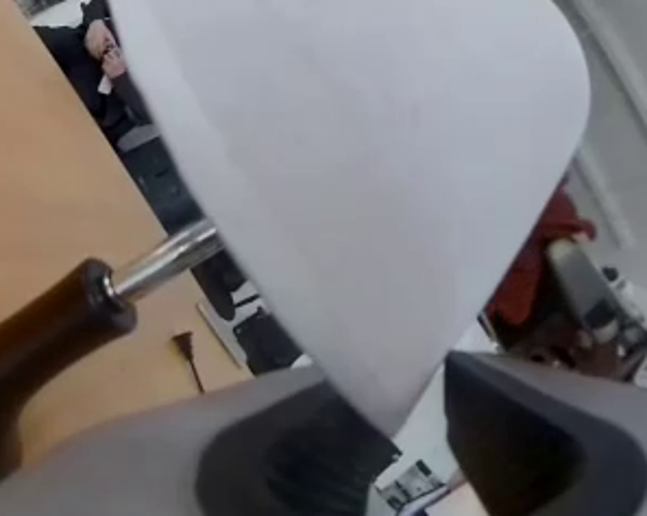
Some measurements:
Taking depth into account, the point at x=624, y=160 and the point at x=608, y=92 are 1.09 meters apart.
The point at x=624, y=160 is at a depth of 3.46 meters.
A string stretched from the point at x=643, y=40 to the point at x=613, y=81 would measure 0.76 meters.
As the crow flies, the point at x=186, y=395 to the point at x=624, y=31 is 5.40 meters.
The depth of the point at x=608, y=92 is 3.12 meters.
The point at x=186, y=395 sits 0.41 meters from the camera.
